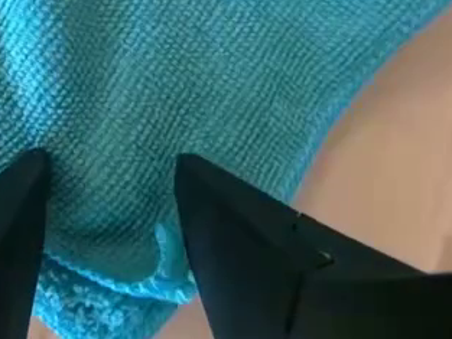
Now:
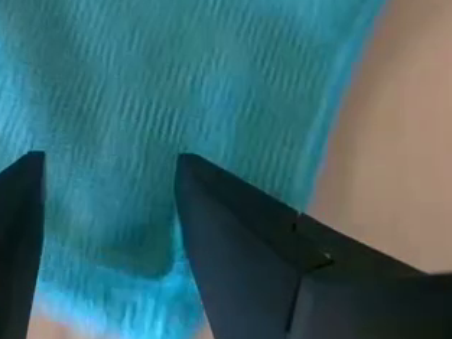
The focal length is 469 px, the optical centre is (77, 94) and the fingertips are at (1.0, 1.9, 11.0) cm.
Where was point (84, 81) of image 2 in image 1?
[105, 56]
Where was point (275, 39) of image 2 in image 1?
[289, 64]
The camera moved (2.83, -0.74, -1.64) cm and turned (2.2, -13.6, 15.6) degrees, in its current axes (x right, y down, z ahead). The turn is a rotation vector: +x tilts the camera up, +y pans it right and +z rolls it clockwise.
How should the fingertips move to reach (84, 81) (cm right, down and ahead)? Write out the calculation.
Same point in image 1: (105, 56)
Lens distortion: small
Without the rotation = (105, 56) rotated by (-2.2, 13.6, -15.6) degrees = (209, 51)
Disparity in x = 209 - 84 = 125 px
Pixels from centre = 209 - 77 = 132 px
Depth = (focal length * move right - pixels from centre * move ahead) / disparity = (469 * 2.83 - 132 * (-1.64)) / 125 = (1327.27 - (-216.48)) / 125 = 1543.75 / 125 = 12.3 cm
Right of the camera = (x - centre x) * depth / focal length = (84 - 77) * 12.3 / 469 = 0.2 cm
Down from the camera = (y - centre y) * depth / focal length = (81 - 94) * 12.3 / 469 = -0.3 cm
From the fingertips = (right, down, depth) - fingertips = (0.2, -0.3, 12.3) - (1.0, 1.9, 11.0) = (-0.8, -2.2, 1.3) cm
Would closing now pinch that exact spot? no
